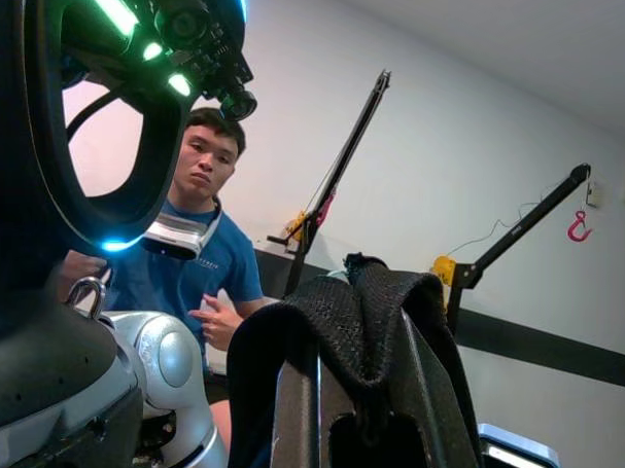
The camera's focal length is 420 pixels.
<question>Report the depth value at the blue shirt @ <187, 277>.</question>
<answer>about 1.149 meters</answer>
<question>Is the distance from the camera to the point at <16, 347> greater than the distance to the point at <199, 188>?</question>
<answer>no</answer>
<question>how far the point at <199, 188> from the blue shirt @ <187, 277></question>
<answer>about 0.262 meters</answer>
